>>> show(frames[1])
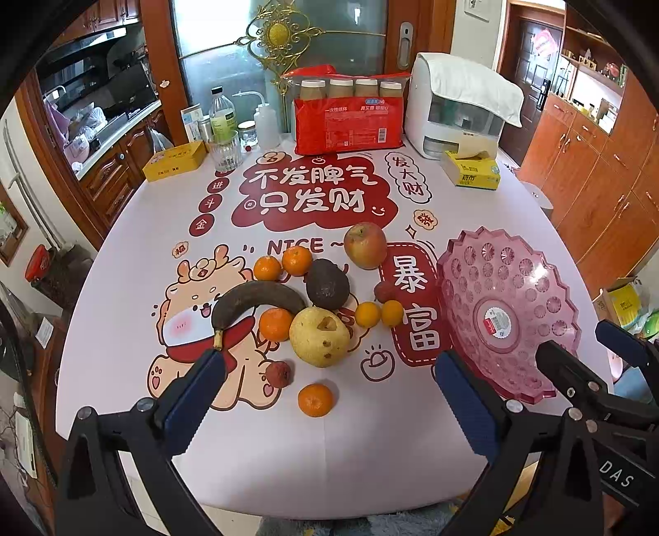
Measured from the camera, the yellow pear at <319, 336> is 268 mm away.
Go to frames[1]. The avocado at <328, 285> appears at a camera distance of 320 mm.
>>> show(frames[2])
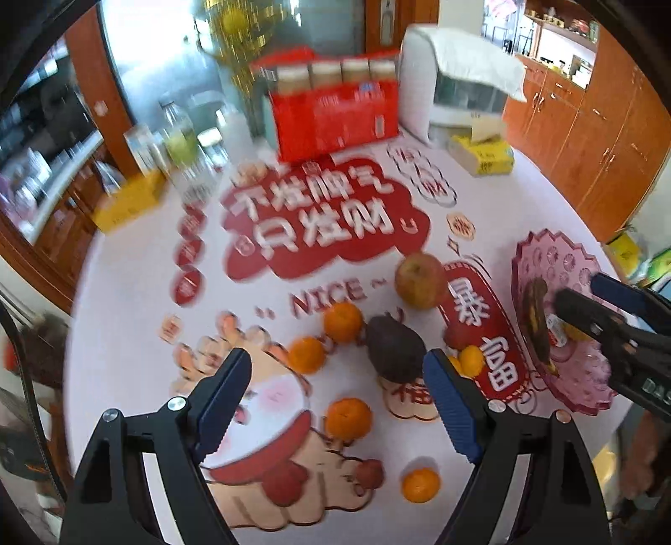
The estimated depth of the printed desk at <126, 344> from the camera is 288 mm.
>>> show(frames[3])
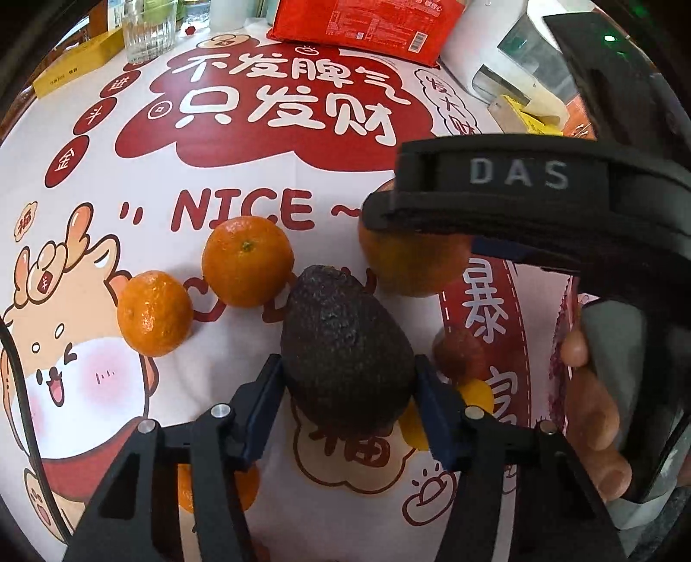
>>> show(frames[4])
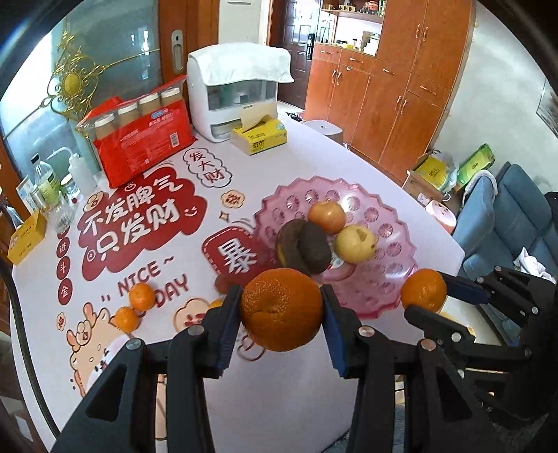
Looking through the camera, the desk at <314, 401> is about 231 mm away.
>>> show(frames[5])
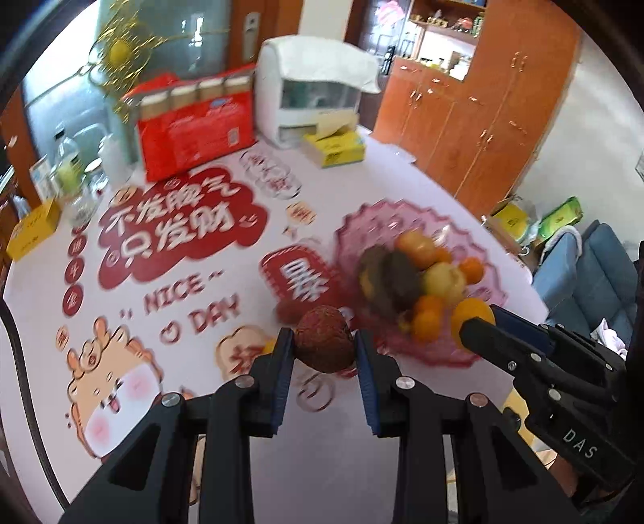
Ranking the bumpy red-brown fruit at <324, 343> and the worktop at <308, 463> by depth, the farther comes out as the worktop.
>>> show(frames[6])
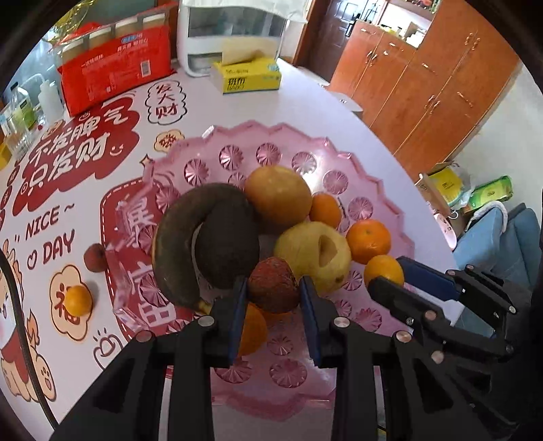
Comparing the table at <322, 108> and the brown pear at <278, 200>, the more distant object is the table.
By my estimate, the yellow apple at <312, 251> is 165 mm from the camera.
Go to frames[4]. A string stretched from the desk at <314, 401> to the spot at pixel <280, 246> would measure 235 mm.
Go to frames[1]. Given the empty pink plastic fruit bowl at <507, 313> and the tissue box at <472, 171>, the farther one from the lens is the tissue box.
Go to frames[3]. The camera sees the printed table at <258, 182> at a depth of 161 mm.
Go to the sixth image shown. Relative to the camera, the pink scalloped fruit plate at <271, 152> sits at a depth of 230 mm.
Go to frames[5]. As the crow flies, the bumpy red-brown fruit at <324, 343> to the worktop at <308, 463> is 199 mm.
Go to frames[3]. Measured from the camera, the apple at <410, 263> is 135 mm away.
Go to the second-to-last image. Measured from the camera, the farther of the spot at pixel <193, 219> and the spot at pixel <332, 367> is the spot at pixel <193, 219>.
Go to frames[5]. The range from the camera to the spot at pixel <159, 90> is 307 mm.
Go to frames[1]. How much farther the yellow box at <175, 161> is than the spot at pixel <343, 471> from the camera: 318 mm.
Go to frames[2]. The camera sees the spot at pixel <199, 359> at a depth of 282 mm.
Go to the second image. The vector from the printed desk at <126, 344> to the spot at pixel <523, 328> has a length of 539 mm.
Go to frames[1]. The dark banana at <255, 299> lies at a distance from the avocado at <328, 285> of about 102 mm.
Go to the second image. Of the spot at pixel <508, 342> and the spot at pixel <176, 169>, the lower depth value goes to the spot at pixel <508, 342>.
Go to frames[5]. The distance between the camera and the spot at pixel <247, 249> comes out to 365 mm.
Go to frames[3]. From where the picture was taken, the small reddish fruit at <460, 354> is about 144 mm away.
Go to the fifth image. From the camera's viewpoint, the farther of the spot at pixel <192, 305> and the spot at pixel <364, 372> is the spot at pixel <192, 305>.
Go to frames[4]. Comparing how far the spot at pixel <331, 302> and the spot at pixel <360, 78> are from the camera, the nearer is the spot at pixel <331, 302>.
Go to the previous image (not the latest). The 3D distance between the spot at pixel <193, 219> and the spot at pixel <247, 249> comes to 128 mm.
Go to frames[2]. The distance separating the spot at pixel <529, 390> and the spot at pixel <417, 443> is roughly 168 mm.
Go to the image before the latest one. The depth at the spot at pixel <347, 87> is 511 mm.
